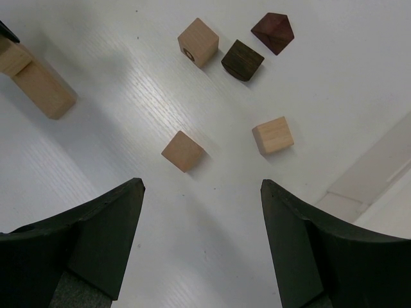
### What width must the gripper clear to close on the paler cube seen at column 273, row 135? I need it in mm. A rough figure will do. Leave out the unit.
36

### Grasp planning: width of the tan cube seen at column 182, row 151? I need it in mm. A rough figure will do. Leave out the unit.
29

### Depth estimate for the white tray seen at column 369, row 176, please. I need it in mm. A rough figure will do. Leave out the unit.
229

### Any idea how wide the reddish-brown roof-shaped block seen at column 272, row 32 is? I need it in mm. A rough figure will do. Leave out the unit.
40

### Based on this photo, what's the distance between the reddish-brown roof-shaped block seen at column 272, row 32 and the white tray seen at column 369, row 176? I need it in mm. A rough figure will do. Leave out the unit.
172

